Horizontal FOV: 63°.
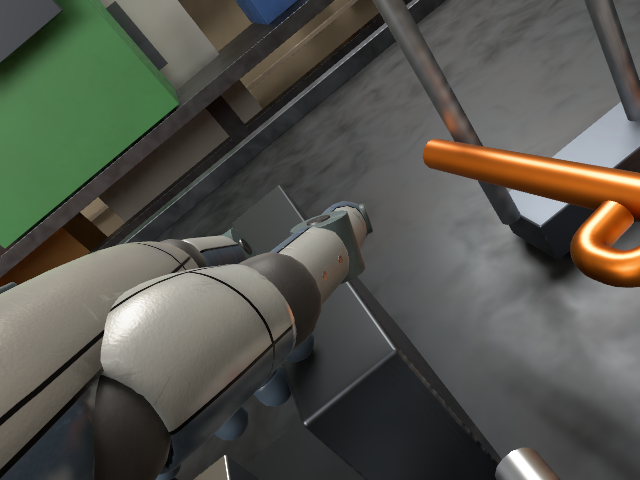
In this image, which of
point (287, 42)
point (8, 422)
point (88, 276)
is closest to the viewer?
point (8, 422)

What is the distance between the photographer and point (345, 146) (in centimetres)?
82.5

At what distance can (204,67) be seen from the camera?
230.5 cm

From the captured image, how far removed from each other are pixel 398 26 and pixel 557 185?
0.142m

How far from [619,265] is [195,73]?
234.0 centimetres

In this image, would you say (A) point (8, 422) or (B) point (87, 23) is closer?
(A) point (8, 422)

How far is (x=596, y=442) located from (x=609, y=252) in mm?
146

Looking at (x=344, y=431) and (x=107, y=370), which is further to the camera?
(x=344, y=431)

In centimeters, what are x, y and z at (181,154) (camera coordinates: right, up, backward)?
(-64.9, 40.0, -244.5)

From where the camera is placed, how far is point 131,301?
0.088 meters

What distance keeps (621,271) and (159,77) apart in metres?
2.035

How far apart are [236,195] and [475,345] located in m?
0.643

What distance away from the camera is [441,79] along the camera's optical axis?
35.1 centimetres

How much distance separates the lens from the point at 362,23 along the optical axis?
10.439 ft

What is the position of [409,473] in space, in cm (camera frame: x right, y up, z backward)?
(3.2, -8.5, -19.0)

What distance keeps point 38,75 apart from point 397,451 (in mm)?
1967

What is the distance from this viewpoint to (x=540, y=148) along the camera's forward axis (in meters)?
0.529

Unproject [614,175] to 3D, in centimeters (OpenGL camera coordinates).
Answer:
(13.9, 3.0, -24.6)

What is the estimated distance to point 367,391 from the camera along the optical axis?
6.62 inches

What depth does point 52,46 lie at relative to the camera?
1.746 m

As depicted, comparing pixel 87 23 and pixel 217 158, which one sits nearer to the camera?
pixel 87 23

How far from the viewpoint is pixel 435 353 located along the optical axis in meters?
0.423

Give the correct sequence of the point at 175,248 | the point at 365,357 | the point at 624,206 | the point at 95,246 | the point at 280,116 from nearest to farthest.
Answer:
the point at 175,248 < the point at 365,357 < the point at 624,206 < the point at 280,116 < the point at 95,246
